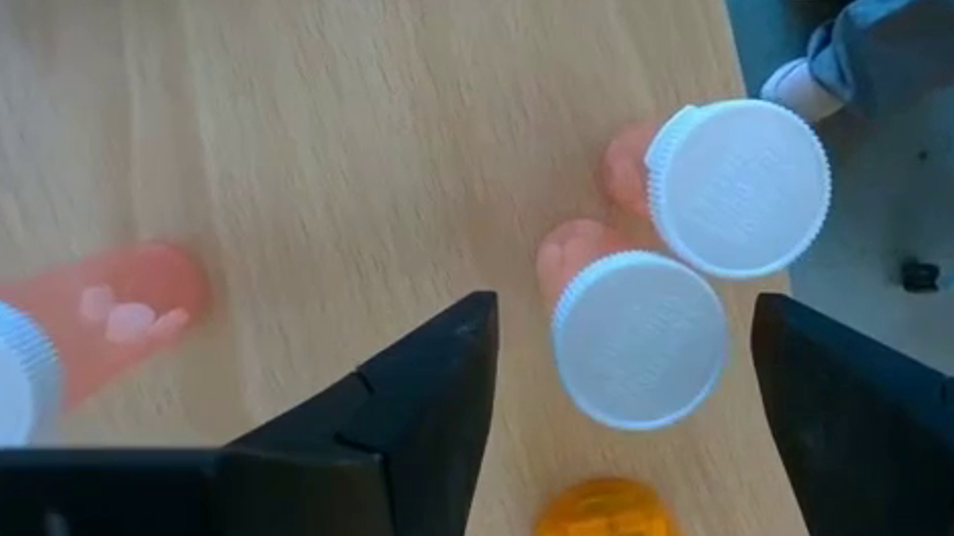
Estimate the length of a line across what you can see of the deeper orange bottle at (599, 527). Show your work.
Actual size ≈ 3.5 cm
Endpoints: (533, 527), (677, 527)
Size in pixels = 677 - 533 = 144 px
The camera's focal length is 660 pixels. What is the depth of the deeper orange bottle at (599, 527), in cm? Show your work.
Distance = focal length × actual size / size in pixels = 660 × 3.5 / 144 = 16.0 cm
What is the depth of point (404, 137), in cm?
14.8
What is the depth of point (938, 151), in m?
1.103
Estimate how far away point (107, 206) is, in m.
0.142
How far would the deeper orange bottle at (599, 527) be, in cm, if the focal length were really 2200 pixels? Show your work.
Distance = focal length × actual size / size in pixels = 2200 × 3.5 / 144 = 53.5 cm
